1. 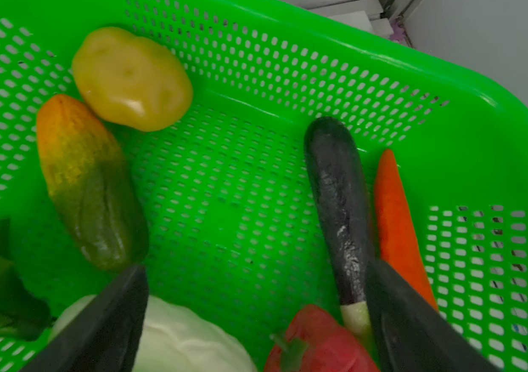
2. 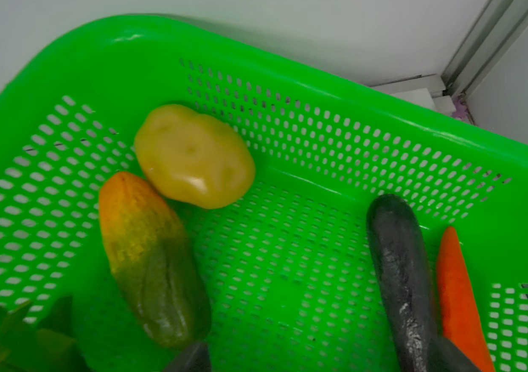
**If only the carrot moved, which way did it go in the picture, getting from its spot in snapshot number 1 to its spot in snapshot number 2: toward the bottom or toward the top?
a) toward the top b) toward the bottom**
b

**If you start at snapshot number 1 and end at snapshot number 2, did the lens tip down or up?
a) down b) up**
b

